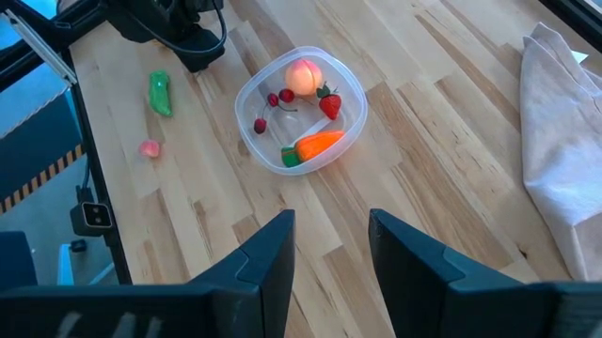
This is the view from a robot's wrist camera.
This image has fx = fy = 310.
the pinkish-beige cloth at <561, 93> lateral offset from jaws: Right 306 mm.
